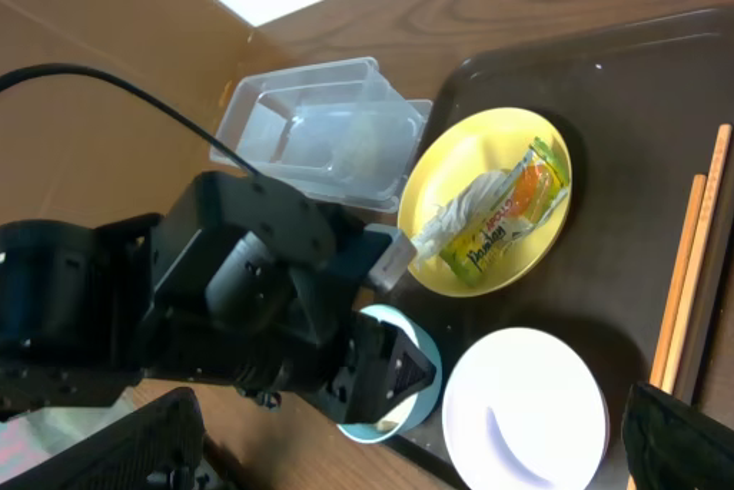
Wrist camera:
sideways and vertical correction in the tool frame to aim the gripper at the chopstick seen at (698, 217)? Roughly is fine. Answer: The in-plane displacement from the gripper axis to the chopstick seen at (698, 217) amounts to 198 millimeters right and 35 millimeters down.
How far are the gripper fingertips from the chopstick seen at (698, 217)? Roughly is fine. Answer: The separation between the fingertips and the chopstick seen at (698, 217) measures 301 millimeters.
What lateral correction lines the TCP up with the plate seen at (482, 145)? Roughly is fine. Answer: The lateral offset of the plate seen at (482, 145) from the gripper fingertips is 75 millimeters right.
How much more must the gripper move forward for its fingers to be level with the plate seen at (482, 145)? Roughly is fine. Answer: The fingertips would draw even with the plate seen at (482, 145) after a forward move of 387 millimeters.
